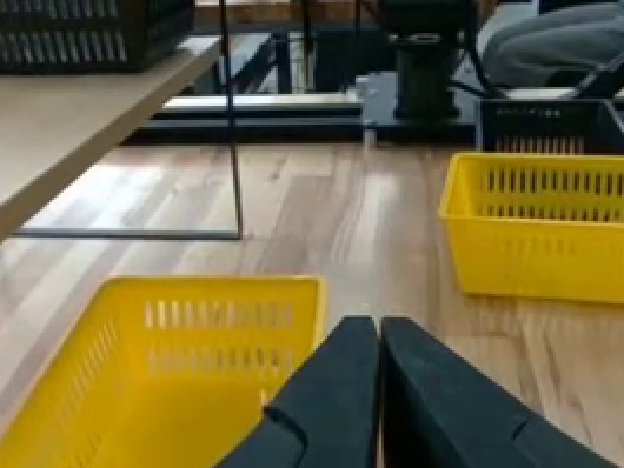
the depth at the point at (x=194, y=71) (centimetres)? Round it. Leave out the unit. 46
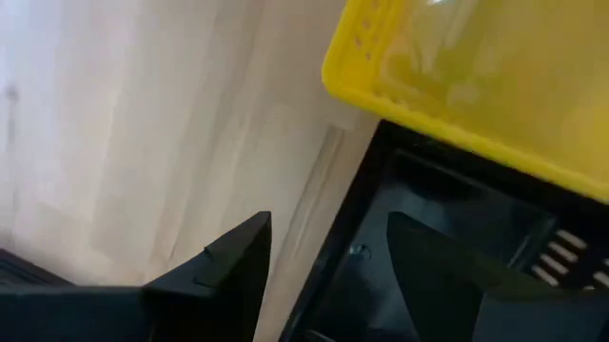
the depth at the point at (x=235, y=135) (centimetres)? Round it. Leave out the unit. 18
